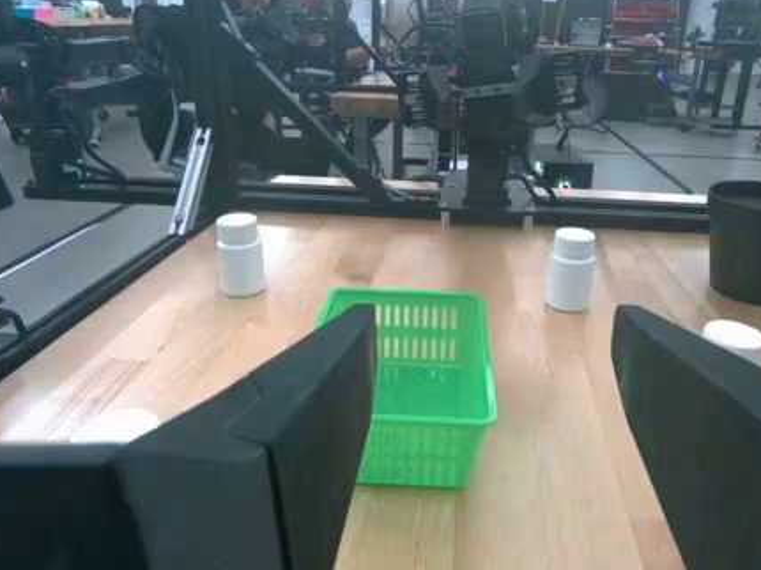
[INFO] the basket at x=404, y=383 side-to-side offset from the fingertips: 4 cm to the left
[INFO] depth at the basket: 42 cm
[INFO] the basket up/down offset (gripper frame): 18 cm down
